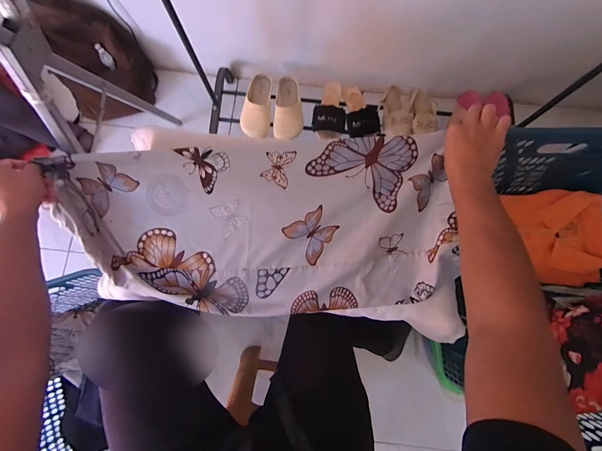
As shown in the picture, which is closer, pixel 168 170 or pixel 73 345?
pixel 168 170

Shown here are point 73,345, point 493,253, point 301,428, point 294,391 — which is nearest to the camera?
point 493,253

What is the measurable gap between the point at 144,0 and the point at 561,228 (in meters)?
1.419

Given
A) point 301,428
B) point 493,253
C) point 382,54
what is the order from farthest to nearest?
1. point 382,54
2. point 301,428
3. point 493,253

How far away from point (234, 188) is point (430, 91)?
1.002 m

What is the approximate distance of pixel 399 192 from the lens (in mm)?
585

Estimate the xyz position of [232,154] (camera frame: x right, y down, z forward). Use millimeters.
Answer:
(-125, -130, 567)

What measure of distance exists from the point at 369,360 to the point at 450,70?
1079 mm

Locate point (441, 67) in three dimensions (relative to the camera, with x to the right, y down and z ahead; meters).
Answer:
(0.499, -0.559, 1.101)

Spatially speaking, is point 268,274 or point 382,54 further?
point 382,54

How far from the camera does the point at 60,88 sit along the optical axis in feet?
3.684

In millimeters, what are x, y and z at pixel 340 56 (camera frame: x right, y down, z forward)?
(147, -633, 1162)

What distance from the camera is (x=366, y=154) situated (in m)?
0.579

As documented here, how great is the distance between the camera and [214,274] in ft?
1.896

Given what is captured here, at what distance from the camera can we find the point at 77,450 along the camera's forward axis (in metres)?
0.982

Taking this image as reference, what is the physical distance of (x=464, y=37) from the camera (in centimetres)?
96.2

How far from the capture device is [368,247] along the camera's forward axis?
56.8cm

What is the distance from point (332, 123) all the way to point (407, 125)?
0.256 meters

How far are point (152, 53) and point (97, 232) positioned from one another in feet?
3.114

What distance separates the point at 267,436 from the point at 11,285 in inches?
16.07

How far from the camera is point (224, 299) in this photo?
0.574 meters

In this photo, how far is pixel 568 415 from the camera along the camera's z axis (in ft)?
0.902

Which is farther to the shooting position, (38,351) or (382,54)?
(382,54)
